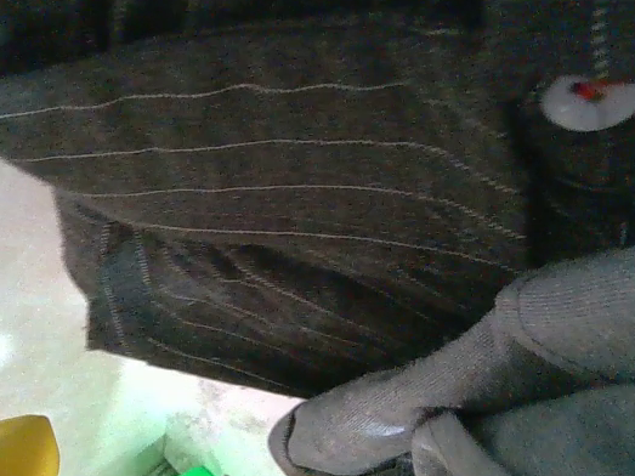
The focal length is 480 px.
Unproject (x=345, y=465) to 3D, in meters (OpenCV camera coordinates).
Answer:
(0.007, 0.054, 0.111)

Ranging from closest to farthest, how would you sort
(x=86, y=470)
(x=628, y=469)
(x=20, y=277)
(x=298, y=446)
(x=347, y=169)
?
(x=628, y=469)
(x=347, y=169)
(x=298, y=446)
(x=20, y=277)
(x=86, y=470)

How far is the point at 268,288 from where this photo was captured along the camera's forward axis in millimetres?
113

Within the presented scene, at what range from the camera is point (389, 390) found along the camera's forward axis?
0.093 m

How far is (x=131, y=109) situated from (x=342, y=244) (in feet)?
0.146

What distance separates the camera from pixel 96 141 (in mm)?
86

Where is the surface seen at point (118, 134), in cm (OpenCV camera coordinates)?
(-3.6, -1.9, 8.4)

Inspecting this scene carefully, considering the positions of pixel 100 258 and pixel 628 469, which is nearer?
pixel 628 469

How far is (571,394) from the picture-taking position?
68 millimetres

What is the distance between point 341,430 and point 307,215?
0.048m

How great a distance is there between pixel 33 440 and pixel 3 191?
0.744ft

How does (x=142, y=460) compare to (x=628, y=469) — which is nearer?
(x=628, y=469)

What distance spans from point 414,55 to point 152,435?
789mm

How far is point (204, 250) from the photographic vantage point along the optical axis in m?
0.111

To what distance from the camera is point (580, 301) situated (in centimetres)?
6.3

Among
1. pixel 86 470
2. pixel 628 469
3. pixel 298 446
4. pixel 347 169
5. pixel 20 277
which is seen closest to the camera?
pixel 628 469

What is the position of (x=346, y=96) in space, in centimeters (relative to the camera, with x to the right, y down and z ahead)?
(0.4, -2.0, 7.0)

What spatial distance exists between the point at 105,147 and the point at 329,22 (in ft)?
0.154

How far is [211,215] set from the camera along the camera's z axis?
0.091 m

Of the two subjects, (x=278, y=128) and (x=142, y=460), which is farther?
(x=142, y=460)

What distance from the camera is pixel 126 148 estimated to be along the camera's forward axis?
8.5cm

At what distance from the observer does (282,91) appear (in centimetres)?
7.2

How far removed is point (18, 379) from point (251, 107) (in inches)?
15.73
